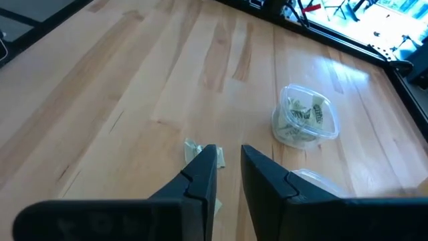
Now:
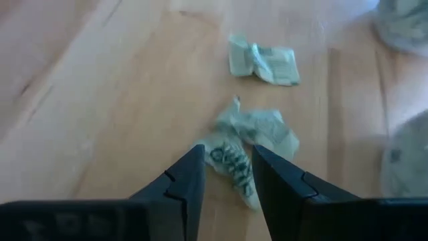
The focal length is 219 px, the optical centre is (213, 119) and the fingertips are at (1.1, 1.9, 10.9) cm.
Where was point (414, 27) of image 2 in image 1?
[287, 135]
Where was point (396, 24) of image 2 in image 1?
[279, 131]
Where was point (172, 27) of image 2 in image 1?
[152, 132]
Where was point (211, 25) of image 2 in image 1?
[175, 130]
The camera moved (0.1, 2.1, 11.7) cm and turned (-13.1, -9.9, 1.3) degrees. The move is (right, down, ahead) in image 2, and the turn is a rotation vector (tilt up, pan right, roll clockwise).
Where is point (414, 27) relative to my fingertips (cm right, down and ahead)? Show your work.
Same point in image 1: (287, 135)
Lens distortion: small
With the camera's turn undone = (287, 135) rotated by (13.1, 9.9, -1.3) degrees = (333, 81)
Parallax in x = 333 − 414 = -81 px
Pixels from centre = 333 − 213 = 120 px
Depth = (focal length × move right − pixels from centre × move ahead) / parallax = (219 × 0.1 − 120 × 11.7) / (-81) = (21.9 − 1404) / (-81) = -1382.1 / (-81) = 17.1 cm
Right of the camera ≈ 16.0 cm
Down from the camera ≈ -7.2 cm
From the fingertips = (right, down, depth) − fingertips = (16.0, -7.2, 17.1) − (1.1, 1.9, 10.9) = (14.9, -9.1, 6.2) cm
Between the fingers? no
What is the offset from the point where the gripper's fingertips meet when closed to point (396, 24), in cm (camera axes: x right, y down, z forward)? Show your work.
Same point in image 1: (279, 131)
Lens distortion: small
With the camera's turn undone = (279, 131) rotated by (13.1, 9.9, -1.3) degrees = (324, 77)
Parallax in x = 324 − 396 = -72 px
Pixels from centre = 324 − 213 = 111 px
Depth = (focal length × move right − pixels from centre × move ahead) / parallax = (219 × 0.1 − 111 × 11.7) / (-72) = (21.9 − 1298.7) / (-72) = -1276.8 / (-72) = 17.7 cm
Right of the camera ≈ 15.0 cm
Down from the camera ≈ -7.8 cm
From the fingertips = (right, down, depth) − fingertips = (15.0, -7.8, 17.7) − (1.1, 1.9, 10.9) = (13.9, -9.7, 6.8) cm
Between the fingers? no
